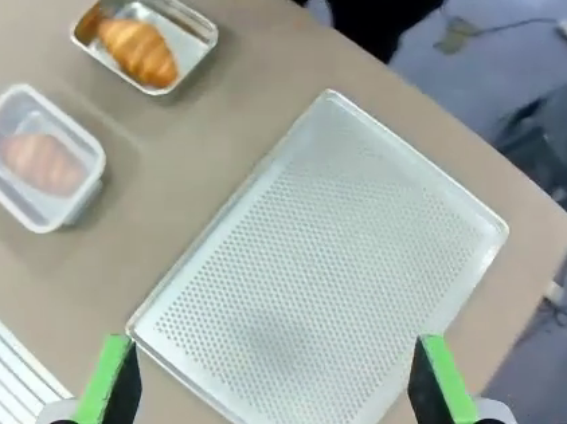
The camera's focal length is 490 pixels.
Side to side, the width of the bread at pixel (139, 48) is about 7 cm.
